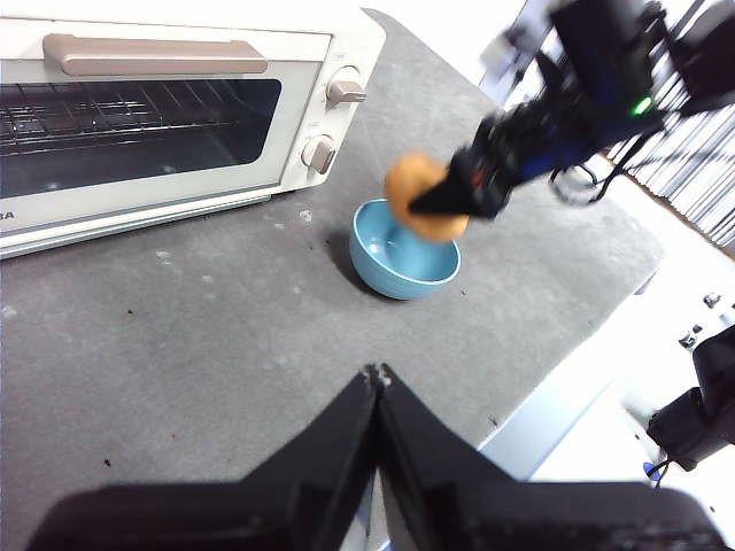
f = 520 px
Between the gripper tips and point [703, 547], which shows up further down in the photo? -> Point [703, 547].
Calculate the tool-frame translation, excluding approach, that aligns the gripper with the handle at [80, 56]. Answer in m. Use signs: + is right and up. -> -0.162, 0.083
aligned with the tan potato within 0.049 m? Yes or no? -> Yes.
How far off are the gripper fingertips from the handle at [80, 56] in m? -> 0.273
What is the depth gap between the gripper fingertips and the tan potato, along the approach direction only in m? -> 0.388
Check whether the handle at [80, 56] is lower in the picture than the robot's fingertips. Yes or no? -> No.
